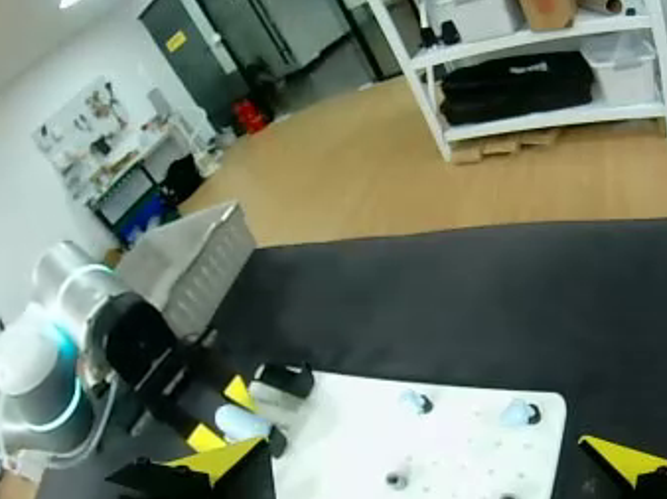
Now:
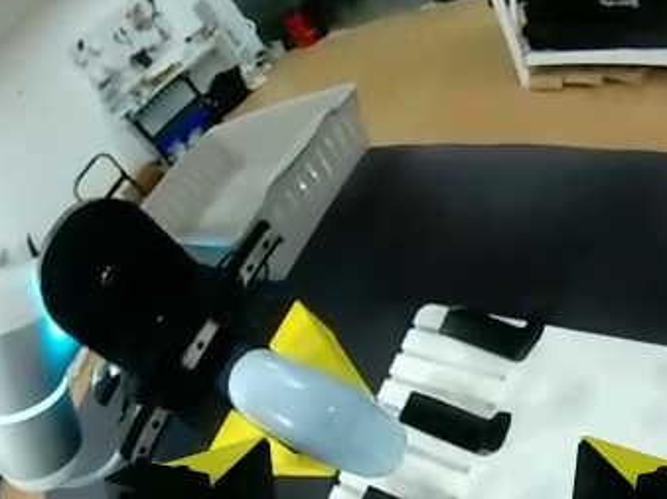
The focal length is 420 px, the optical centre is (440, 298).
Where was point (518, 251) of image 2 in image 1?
[326, 326]
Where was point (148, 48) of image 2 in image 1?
[107, 135]
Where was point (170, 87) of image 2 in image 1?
[128, 176]
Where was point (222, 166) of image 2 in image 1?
[156, 263]
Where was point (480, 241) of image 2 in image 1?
[305, 320]
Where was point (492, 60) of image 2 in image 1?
[420, 136]
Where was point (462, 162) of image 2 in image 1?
[309, 259]
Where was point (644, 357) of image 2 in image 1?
[384, 394]
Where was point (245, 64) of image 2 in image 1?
[198, 151]
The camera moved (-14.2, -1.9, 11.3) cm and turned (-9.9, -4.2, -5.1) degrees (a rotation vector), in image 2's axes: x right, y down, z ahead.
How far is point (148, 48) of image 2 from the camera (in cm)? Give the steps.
In image 1: (107, 135)
Lens distortion: too large to triangulate
Estimated depth ≈ 260.8 cm
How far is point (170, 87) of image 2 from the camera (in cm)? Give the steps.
In image 1: (128, 176)
Lens distortion: too large to triangulate
Estimated depth ≈ 286.1 cm
